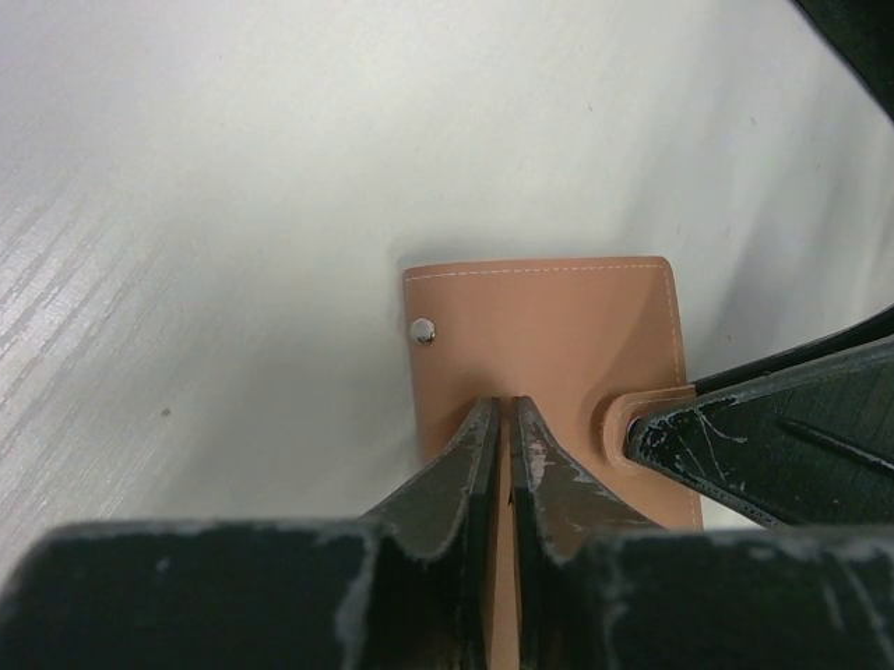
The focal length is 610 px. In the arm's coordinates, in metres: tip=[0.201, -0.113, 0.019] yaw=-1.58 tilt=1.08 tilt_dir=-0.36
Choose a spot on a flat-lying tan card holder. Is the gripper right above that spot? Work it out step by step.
Flat-lying tan card holder: pixel (553, 328)
Spot straight below the gripper: (475, 411)
Error right in the image ≈ 0.017 m
Error up in the image ≈ 0.021 m
Image right, in the arm's axes = (cos(yaw), sin(yaw)) = (cos(-1.58), sin(-1.58)) = (-0.009, -1.000)
Image up, in the arm's axes = (-sin(yaw), cos(yaw)) = (1.000, -0.009)
Move = error right · image right + error up · image up = 0.017 · (-0.009, -1.000) + 0.021 · (1.000, -0.009) = (0.021, -0.017) m
New position = tip + move = (0.201, -0.113) + (0.021, -0.017) = (0.222, -0.130) m
Length of the move = √(0.021² + (-0.017)²) = 0.027 m
Lined up (within 0.02 m)? 0.027 ≥ 0.02, so no
